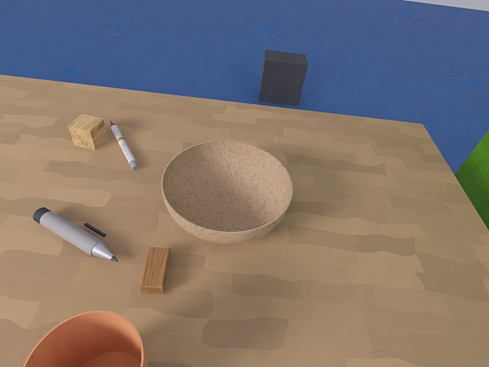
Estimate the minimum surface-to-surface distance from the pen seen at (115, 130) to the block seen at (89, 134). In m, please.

0.010

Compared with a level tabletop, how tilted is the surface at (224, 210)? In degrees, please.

0

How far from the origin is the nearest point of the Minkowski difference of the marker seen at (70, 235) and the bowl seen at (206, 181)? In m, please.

0.073

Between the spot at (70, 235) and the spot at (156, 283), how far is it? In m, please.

0.116

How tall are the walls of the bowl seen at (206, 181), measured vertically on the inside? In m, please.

0.057

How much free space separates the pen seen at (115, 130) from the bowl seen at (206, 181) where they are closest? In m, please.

0.078

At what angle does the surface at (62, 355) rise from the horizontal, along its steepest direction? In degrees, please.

88

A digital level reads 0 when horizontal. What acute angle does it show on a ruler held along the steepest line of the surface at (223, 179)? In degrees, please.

37

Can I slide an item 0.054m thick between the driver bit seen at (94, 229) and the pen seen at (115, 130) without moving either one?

Yes

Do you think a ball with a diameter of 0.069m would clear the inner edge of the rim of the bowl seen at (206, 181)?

Yes

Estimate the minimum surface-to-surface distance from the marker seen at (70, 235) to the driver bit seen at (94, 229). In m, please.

0.010

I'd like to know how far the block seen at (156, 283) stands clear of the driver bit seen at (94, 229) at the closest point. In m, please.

0.061

